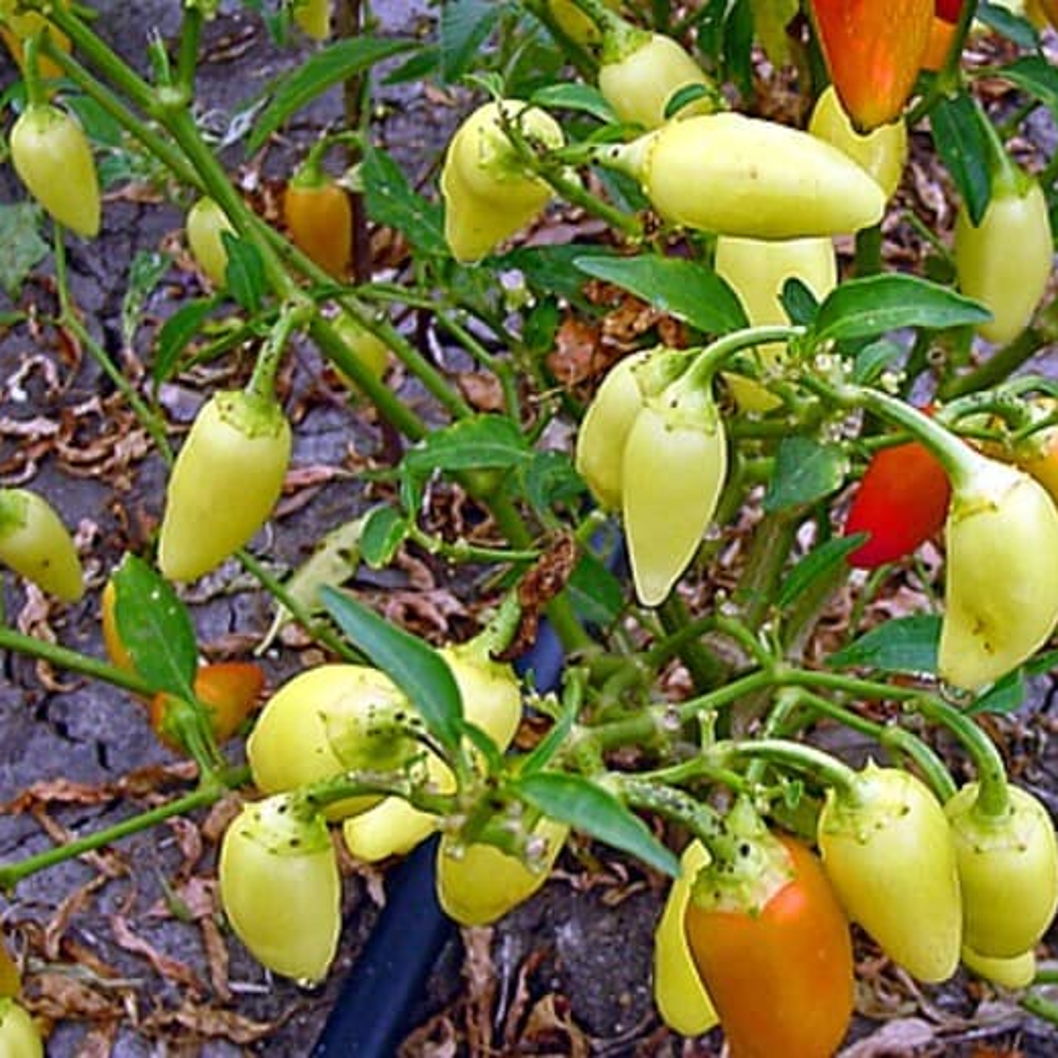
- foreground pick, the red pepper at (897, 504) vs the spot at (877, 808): the spot at (877, 808)
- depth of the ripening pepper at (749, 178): 18 in
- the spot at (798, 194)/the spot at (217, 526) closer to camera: the spot at (798, 194)
